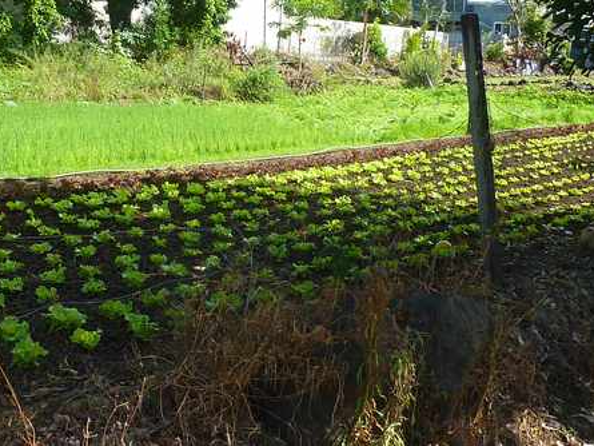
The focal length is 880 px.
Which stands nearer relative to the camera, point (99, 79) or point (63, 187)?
point (63, 187)

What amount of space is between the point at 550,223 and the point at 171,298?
4.37 meters

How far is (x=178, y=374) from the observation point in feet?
12.6

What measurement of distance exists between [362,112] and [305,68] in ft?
22.3

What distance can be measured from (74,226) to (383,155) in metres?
5.59

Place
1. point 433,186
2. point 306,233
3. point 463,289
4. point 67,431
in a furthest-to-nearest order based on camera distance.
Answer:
point 433,186
point 306,233
point 463,289
point 67,431

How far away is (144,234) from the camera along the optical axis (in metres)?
6.59

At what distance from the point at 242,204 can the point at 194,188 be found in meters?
0.57

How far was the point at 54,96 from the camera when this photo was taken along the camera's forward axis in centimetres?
1526

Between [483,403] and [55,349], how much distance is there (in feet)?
6.85

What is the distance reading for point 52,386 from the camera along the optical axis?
13.0 feet

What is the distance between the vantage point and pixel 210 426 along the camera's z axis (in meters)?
3.79

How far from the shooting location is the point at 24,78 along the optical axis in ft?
53.0

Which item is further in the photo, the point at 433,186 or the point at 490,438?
the point at 433,186

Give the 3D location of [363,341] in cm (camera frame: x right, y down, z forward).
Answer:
(28, 51, 389)

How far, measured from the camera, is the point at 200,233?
684 centimetres

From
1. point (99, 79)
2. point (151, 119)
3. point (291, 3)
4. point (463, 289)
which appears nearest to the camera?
point (463, 289)

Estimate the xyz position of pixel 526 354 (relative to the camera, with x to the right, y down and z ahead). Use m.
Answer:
(1.21, 0.70, 4.91)

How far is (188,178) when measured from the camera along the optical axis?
351 inches

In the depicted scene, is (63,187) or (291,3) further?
(291,3)

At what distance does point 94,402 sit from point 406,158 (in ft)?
26.1

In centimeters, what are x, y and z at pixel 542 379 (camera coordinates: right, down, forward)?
(133, 86, 508)

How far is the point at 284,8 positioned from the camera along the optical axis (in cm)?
2854
